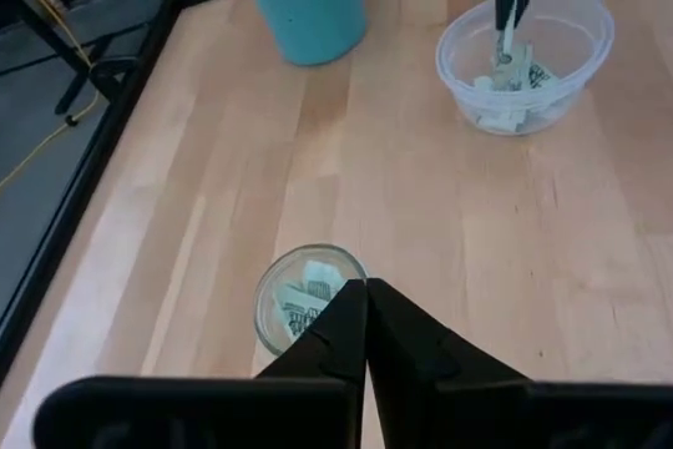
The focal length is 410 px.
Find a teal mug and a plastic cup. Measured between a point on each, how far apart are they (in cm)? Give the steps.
Teal mug: at (317, 26), depth ≈ 38.0 cm
Plastic cup: at (566, 25), depth ≈ 27.9 cm
Offset in the image plane ≈ 18.1 cm
Depth offset = 38.0 − 27.9 = 10.1 cm
Straight-line distance = √(offset in the image plane² + depth offset²) = √(18.1² + 10.1²) = 20.7 cm
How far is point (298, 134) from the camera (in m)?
0.378
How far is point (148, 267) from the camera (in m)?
0.356
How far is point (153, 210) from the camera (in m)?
0.393
